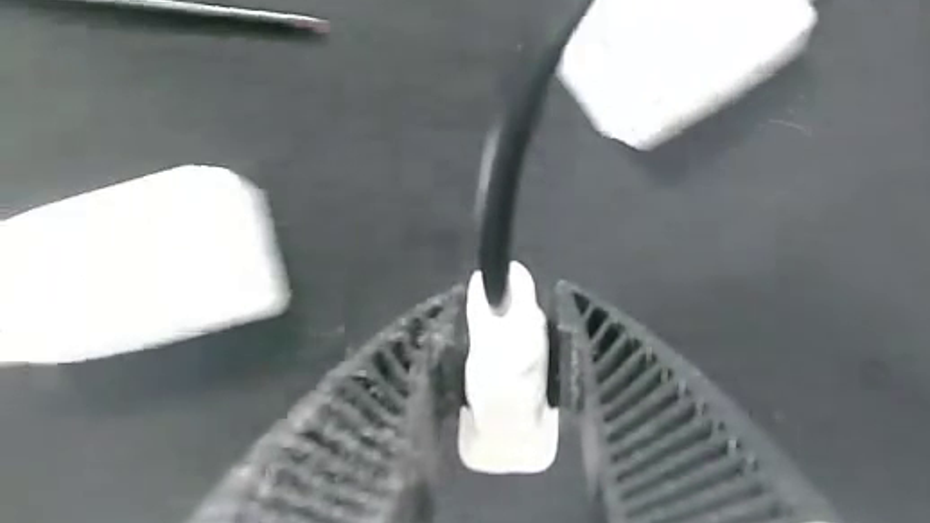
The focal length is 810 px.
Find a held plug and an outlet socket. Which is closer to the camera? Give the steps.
Held plug: pixel (505, 381), depth ≈ 12.0 cm
Outlet socket: pixel (692, 31), depth ≈ 17.6 cm
Comparison: 12.0 < 17.6
Closer: held plug
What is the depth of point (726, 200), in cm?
18.4
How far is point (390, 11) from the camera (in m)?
0.195
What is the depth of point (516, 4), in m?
0.196
